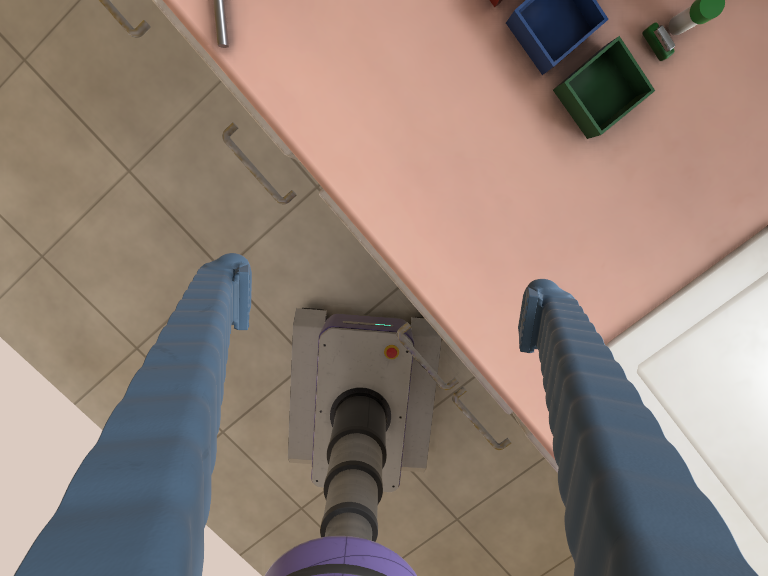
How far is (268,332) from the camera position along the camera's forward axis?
1.532 metres

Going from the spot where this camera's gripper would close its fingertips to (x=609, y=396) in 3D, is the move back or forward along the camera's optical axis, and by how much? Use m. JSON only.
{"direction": "back", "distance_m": 0.173}

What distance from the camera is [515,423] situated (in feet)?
5.290

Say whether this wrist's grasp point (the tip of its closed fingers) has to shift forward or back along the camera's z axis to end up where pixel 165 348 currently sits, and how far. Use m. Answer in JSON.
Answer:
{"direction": "back", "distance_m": 0.167}

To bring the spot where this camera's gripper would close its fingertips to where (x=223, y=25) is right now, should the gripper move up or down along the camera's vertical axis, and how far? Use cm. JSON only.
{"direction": "up", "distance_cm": 29.3}

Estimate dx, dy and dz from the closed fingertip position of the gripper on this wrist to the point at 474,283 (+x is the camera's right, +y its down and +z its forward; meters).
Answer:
(0.112, -0.013, 0.221)

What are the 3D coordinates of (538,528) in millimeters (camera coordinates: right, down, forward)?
(636, 990, 1714)

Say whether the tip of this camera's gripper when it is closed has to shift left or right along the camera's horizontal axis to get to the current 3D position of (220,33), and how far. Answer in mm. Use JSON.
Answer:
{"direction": "left", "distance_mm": 180}

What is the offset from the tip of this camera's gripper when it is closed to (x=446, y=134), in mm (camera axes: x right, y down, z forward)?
(71, -187, 184)

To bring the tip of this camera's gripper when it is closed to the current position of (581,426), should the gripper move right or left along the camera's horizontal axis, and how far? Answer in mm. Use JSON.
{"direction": "right", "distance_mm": 53}

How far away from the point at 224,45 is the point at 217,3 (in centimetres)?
4.0

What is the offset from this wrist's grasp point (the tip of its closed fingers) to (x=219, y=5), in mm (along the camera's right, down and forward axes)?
(-179, -311, 144)

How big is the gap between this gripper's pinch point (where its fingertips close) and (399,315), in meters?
1.221

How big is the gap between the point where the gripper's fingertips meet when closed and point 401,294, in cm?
120.1

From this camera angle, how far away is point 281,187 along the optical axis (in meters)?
1.422

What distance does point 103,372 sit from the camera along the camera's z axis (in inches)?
61.54

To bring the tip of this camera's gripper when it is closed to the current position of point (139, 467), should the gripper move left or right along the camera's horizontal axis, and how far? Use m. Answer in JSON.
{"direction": "left", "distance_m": 0.048}

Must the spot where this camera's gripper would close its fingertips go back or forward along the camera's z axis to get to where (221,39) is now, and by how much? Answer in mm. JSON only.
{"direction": "forward", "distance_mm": 151}
